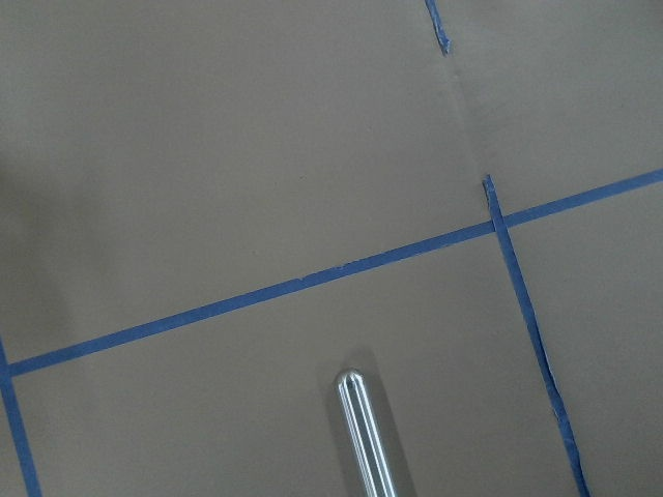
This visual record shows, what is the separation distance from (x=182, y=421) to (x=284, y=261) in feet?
0.470

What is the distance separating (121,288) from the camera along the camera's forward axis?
0.369 m

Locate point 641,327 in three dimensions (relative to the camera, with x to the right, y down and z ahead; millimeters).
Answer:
(251, 62, 389)

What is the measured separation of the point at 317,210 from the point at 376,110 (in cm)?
9.5

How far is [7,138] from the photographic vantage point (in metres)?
0.373

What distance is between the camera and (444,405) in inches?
14.80

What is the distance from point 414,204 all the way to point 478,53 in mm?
139

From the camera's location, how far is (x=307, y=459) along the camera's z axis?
36.7 centimetres

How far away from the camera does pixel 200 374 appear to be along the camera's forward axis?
368 mm

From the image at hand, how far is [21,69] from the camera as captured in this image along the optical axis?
37.8 cm

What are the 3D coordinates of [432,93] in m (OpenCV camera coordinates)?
(0.082, -0.129, 0.395)

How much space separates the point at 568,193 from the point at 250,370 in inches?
11.53

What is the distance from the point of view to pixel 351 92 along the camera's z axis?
391mm

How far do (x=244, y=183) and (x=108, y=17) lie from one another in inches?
6.85

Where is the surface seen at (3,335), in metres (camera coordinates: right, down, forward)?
(-0.248, 0.064, 0.362)

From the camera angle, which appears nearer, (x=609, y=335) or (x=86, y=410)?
(x=86, y=410)

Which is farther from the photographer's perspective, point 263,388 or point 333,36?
point 333,36

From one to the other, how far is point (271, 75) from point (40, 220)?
0.696 feet

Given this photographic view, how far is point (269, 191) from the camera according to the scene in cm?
38.1

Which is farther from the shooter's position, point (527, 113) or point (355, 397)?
point (527, 113)

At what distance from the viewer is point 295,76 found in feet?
1.278
